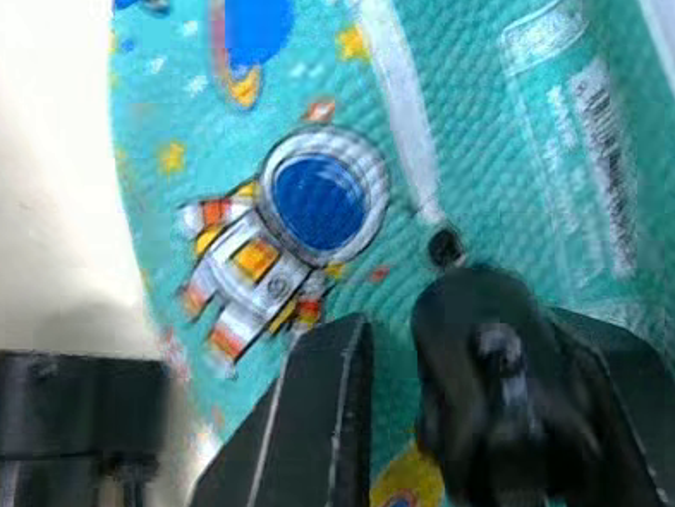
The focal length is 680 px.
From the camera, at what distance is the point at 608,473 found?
6.7 centimetres

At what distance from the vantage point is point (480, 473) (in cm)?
6.9

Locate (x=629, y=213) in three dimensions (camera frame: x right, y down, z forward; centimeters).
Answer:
(3.8, -0.5, 8.5)

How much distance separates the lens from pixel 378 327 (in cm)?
10.0

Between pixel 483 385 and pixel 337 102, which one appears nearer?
pixel 483 385

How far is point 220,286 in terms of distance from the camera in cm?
10.2

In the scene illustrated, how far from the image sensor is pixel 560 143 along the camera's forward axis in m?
0.09

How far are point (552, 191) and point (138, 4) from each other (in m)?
0.07

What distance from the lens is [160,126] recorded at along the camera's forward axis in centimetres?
10.3

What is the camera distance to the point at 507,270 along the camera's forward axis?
3.78 inches

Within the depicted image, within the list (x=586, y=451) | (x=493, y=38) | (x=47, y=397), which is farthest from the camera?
(x=47, y=397)

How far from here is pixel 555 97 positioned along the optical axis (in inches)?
3.59

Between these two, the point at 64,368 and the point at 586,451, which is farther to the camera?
the point at 64,368

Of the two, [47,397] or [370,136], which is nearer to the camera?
[370,136]

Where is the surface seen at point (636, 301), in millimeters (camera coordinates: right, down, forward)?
(40, 6, 86)

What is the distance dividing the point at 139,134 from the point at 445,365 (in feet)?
0.19

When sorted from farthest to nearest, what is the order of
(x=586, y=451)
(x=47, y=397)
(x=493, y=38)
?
(x=47, y=397) → (x=493, y=38) → (x=586, y=451)

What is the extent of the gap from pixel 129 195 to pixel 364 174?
38 millimetres

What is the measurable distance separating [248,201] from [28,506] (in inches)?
3.66

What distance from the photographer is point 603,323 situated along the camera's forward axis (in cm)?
8.7

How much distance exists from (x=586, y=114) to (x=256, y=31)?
4.8 centimetres

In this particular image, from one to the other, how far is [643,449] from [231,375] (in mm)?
62

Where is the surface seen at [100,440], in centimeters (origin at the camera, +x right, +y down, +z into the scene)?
(-5.3, 4.2, 15.1)
